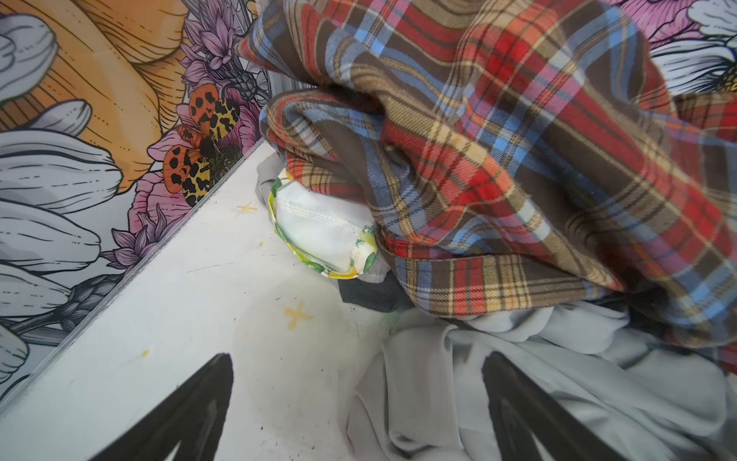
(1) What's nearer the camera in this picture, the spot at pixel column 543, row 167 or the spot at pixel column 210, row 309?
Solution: spot at pixel column 543, row 167
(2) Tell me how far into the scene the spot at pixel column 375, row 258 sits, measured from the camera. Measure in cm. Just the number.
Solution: 18
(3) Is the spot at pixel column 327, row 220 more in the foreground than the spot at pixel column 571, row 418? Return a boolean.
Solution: false
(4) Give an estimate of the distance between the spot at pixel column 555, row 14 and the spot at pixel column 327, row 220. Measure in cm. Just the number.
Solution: 17
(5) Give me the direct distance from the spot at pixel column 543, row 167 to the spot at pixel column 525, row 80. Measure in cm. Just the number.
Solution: 5
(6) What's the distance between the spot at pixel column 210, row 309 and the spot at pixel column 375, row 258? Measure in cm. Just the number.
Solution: 14
